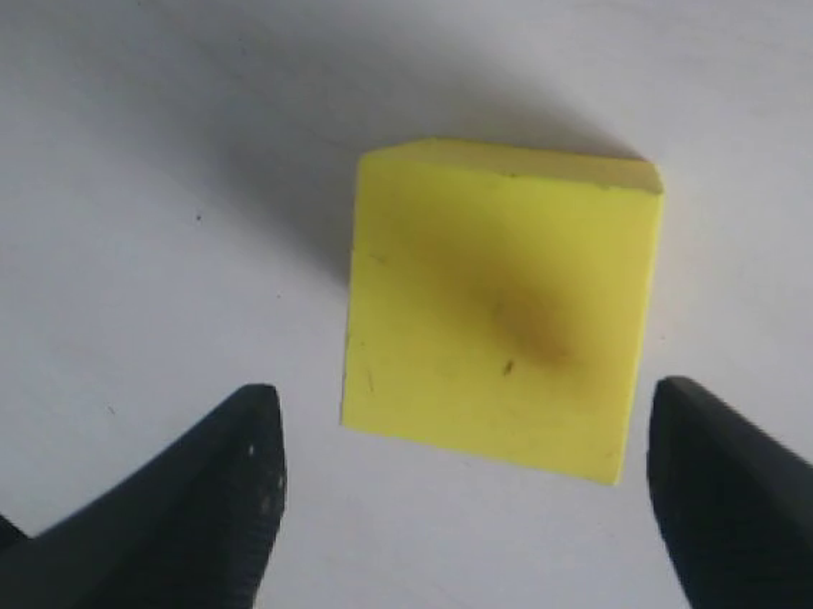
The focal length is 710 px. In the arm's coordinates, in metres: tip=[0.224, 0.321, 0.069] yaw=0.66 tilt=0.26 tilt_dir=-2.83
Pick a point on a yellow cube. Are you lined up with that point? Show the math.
Yellow cube: at (503, 260)
Where the gripper would land: (493, 370)
Gap right in the picture ≈ 0.001 m
Gap up in the picture ≈ 0.023 m
Picture right, in the arm's axes = (cos(yaw), sin(yaw)) = (cos(0.66), sin(0.66)) = (0.790, 0.613)
Picture up, in the arm's axes = (-sin(yaw), cos(yaw)) = (-0.613, 0.790)
Move = gap right * picture right + gap up * picture up = 0.001 * (0.790, 0.613) + 0.023 * (-0.613, 0.790) = (-0.013, 0.019) m
Goal = tip + move = (0.224, 0.321) + (-0.013, 0.019) = (0.211, 0.340) m
Distance to move = sqrt((-0.013)^2 + 0.019^2) = 0.023 m
Lined up (within 0.02 m)? 0.023 >= 0.02, so no
